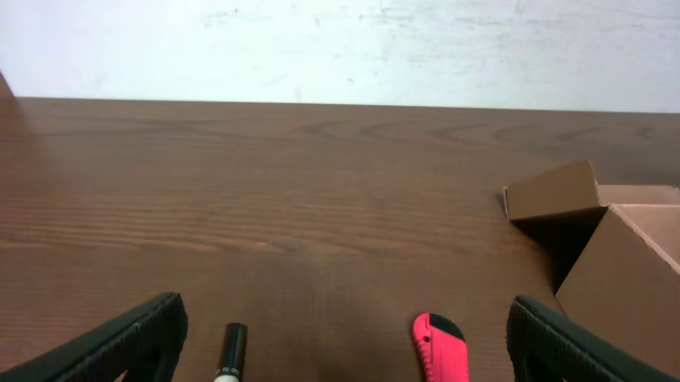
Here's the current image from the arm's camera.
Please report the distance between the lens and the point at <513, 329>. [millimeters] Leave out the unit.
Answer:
93
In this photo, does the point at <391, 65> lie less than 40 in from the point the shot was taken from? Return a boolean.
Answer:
True
